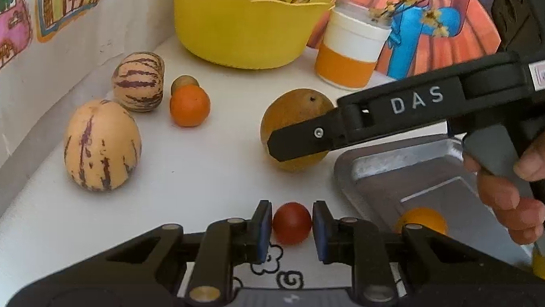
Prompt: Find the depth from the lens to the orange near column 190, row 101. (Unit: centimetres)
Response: 21.7 cm

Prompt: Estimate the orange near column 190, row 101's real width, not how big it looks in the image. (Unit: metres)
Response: 0.032 m

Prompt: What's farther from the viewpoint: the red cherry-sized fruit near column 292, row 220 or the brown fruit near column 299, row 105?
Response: the brown fruit

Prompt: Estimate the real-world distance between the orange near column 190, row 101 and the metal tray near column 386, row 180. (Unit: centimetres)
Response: 17.0 cm

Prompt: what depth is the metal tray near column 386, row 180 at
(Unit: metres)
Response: 0.238 m

